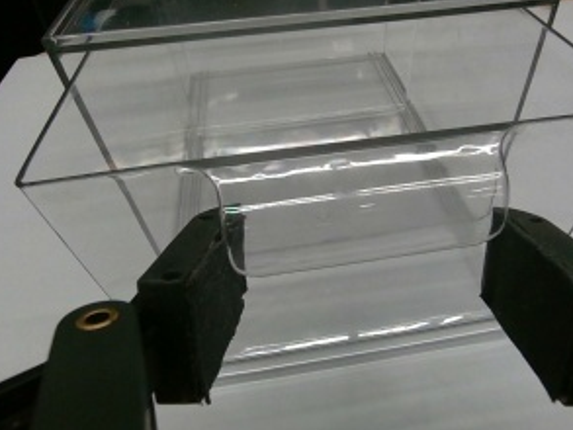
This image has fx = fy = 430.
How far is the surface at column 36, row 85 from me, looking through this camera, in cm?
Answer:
37.3 cm
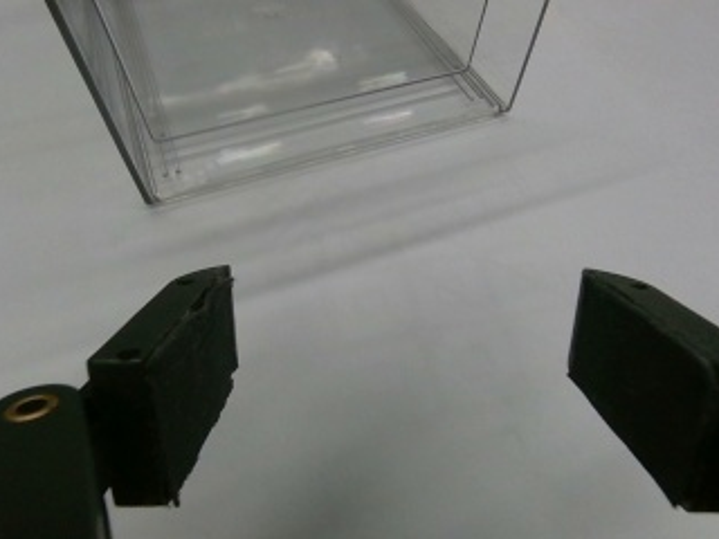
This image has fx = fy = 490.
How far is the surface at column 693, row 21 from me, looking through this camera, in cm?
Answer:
28.1 cm
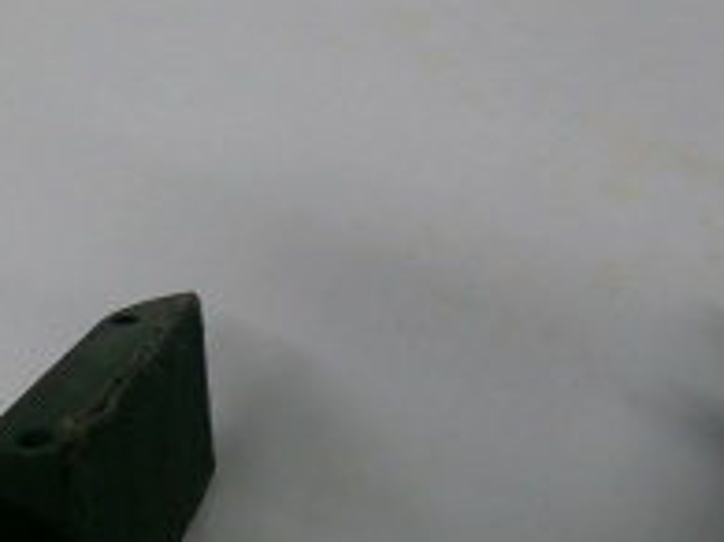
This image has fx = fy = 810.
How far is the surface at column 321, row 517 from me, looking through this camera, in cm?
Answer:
11.5 cm
